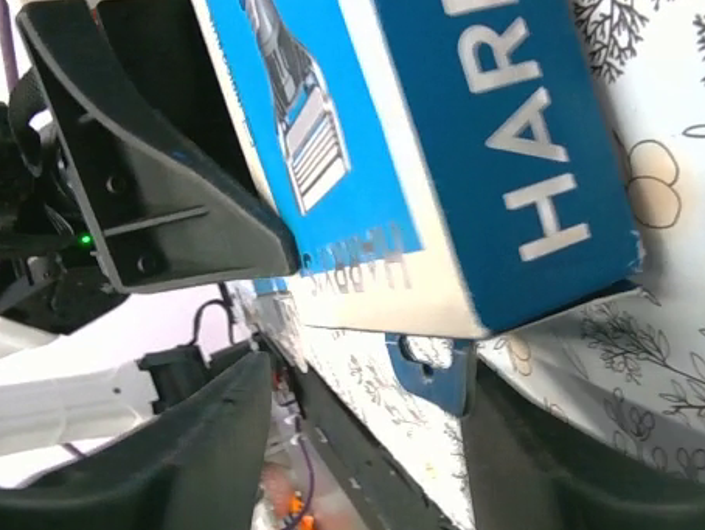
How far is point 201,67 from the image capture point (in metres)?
0.220

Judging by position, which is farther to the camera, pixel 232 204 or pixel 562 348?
pixel 232 204

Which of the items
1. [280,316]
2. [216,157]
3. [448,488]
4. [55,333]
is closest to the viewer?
[216,157]

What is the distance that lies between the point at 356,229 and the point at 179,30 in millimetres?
137

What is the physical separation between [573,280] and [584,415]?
0.060 m

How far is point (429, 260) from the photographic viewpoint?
0.099 m

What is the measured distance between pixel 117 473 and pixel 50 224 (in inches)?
10.49

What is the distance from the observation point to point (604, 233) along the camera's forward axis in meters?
0.095

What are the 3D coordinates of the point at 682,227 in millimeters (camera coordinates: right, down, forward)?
(52, -6, 95)

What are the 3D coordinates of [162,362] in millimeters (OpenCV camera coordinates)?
(-191, 99, 615)

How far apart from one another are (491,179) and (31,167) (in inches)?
9.62

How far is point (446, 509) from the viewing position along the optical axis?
0.264 meters

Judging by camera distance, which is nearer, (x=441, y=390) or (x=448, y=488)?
(x=441, y=390)

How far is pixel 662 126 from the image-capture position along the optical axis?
92 millimetres

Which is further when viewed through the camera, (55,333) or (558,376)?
(55,333)

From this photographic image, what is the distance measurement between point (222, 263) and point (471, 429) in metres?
0.102

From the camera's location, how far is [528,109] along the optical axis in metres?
0.094

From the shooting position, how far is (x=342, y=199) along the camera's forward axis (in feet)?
0.423

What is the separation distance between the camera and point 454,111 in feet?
0.306

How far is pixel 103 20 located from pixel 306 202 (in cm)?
11.1

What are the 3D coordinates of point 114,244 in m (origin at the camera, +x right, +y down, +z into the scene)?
(-0.082, -0.007, 0.213)

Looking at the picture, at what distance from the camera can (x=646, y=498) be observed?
2.48 inches

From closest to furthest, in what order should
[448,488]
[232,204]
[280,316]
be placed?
[232,204] → [448,488] → [280,316]
